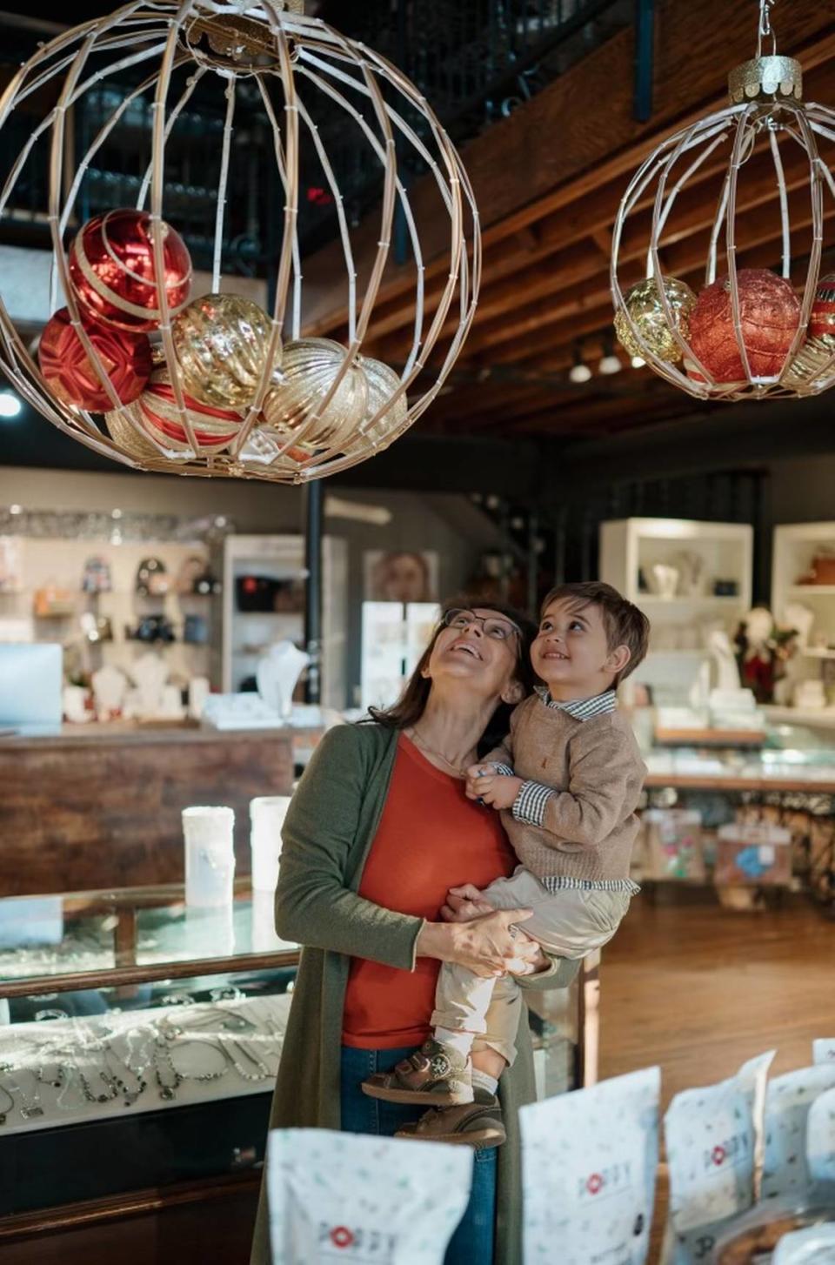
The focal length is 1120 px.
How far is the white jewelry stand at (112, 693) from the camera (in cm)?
814.8
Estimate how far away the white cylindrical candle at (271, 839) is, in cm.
275.4
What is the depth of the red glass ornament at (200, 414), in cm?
135.3
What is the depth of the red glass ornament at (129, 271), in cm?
128.4
